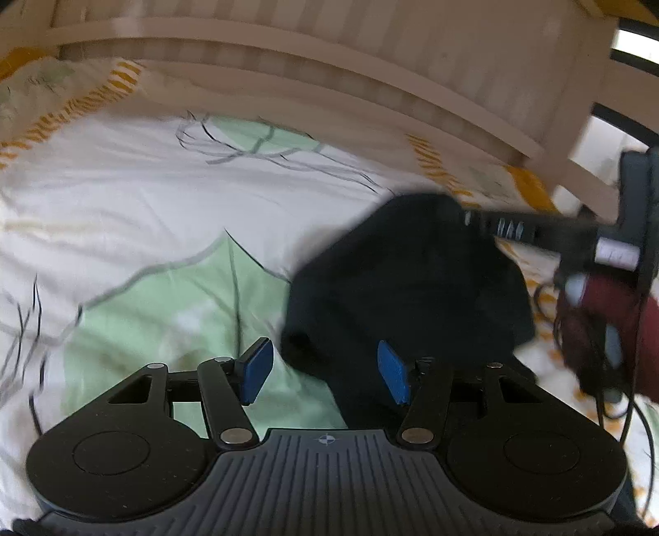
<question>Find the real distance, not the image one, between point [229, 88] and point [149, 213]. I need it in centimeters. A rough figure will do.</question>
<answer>58 cm.</answer>
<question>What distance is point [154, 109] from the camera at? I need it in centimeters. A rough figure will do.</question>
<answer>49 cm.</answer>
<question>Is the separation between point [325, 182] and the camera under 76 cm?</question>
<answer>Yes.</answer>
